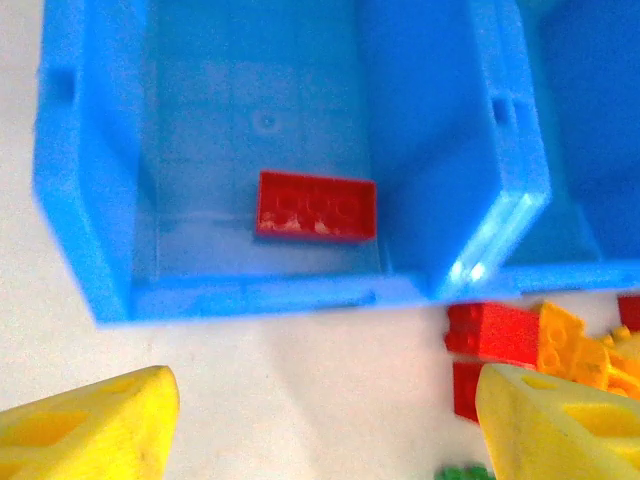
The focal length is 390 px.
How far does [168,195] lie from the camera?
8.44 inches

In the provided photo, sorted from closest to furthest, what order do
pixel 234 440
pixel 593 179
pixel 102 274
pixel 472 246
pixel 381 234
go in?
pixel 102 274 → pixel 472 246 → pixel 234 440 → pixel 381 234 → pixel 593 179

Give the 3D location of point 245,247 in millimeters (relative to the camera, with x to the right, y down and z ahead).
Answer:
(-42, 4, 219)

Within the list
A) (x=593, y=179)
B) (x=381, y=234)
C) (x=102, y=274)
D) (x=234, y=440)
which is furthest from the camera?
(x=593, y=179)

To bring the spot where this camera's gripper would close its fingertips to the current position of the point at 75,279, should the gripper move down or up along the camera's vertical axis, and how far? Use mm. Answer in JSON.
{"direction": "up", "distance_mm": 22}

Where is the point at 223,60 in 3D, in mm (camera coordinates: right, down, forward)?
(-59, -108, 236)

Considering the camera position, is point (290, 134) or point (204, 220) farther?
point (290, 134)

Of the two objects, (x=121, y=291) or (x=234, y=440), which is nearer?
(x=121, y=291)

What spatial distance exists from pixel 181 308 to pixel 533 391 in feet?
0.41

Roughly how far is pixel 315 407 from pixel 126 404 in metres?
0.16

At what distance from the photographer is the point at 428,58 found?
0.18 metres

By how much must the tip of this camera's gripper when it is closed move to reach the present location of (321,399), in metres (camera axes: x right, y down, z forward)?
(-0.001, 0.054, 0.123)

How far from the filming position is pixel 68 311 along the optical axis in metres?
0.20

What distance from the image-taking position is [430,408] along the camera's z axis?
23.1 centimetres

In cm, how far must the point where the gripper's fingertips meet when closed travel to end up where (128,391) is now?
4.3

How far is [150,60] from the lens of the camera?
0.729ft

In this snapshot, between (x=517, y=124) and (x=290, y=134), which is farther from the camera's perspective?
(x=290, y=134)

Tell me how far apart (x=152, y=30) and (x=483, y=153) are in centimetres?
20.0

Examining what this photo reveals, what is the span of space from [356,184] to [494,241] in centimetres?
8.4

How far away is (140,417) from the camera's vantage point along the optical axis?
7.7 cm

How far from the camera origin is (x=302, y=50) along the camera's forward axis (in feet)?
0.82

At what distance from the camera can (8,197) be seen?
19.8cm

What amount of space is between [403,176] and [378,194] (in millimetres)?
32

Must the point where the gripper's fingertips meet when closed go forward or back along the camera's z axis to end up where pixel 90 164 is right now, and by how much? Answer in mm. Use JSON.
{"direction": "forward", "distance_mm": 21}

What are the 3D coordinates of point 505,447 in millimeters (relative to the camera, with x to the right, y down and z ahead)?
(39, 43, 81)

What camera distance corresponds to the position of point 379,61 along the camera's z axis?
0.765 feet

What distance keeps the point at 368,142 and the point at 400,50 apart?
58mm
